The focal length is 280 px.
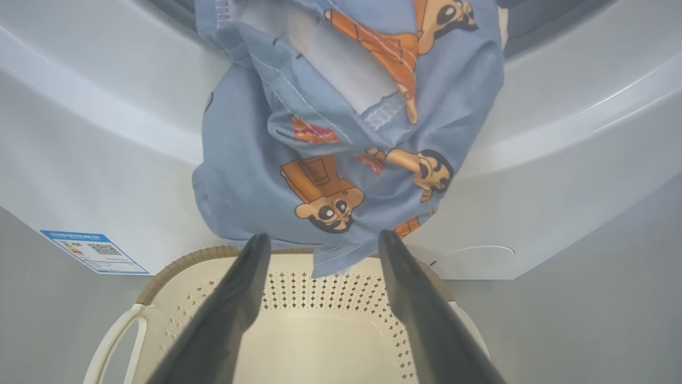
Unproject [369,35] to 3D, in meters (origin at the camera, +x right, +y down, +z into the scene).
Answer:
(0.010, -0.054, 0.095)

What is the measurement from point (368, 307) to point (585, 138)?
0.284 m

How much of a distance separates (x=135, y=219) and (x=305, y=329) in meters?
0.236

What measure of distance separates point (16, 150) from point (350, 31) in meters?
0.230

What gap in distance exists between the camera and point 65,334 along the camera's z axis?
31.6cm

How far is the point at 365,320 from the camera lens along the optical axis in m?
0.368

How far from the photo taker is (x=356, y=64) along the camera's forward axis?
0.319 feet

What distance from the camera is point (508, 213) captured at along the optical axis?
25.7 cm

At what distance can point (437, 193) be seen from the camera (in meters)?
0.128

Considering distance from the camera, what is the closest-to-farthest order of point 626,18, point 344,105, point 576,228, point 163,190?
point 344,105 < point 626,18 < point 163,190 < point 576,228

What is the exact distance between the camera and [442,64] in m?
0.098

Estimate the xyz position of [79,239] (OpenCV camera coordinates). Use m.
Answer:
(-0.257, 0.047, 0.257)

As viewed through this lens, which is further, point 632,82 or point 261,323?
point 261,323

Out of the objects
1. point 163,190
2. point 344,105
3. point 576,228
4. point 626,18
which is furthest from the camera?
point 576,228

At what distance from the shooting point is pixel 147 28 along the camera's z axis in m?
0.134

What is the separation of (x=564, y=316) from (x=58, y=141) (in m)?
0.592

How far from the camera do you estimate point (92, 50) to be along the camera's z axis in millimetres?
139

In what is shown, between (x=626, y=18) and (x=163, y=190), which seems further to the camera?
(x=163, y=190)

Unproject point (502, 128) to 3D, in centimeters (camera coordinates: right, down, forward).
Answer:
(11.2, -4.4, 19.6)

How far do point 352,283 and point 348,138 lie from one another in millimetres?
256

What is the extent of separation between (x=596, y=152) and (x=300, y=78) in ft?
0.719

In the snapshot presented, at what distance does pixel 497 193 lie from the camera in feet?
0.755
